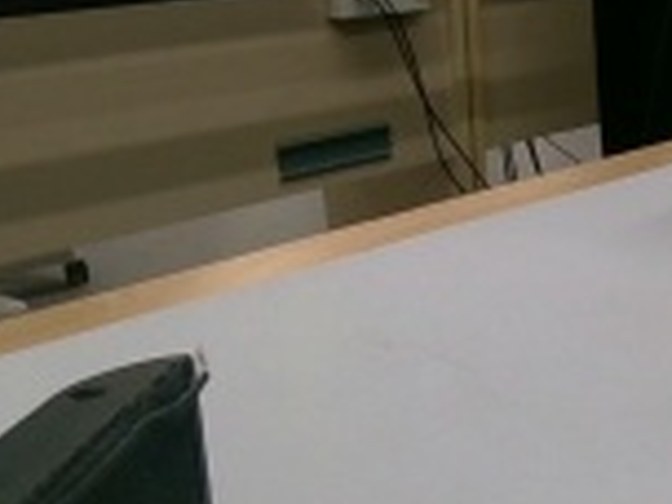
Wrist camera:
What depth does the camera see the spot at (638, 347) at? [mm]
349 mm
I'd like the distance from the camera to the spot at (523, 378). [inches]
13.3 in
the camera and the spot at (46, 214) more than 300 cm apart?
no
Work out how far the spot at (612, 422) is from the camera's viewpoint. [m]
0.301 m
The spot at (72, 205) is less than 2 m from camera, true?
yes
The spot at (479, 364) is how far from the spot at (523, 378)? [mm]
20 mm
